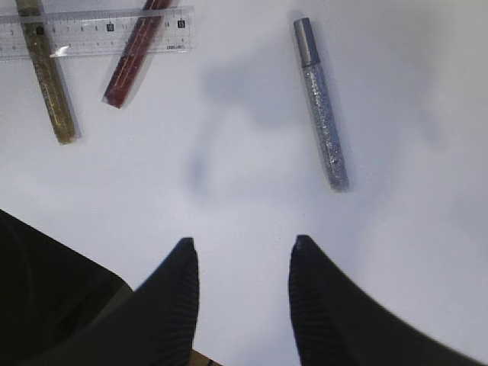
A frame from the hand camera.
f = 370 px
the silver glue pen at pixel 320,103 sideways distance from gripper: right 6.1 centimeters
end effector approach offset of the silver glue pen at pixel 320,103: 16.7 centimeters
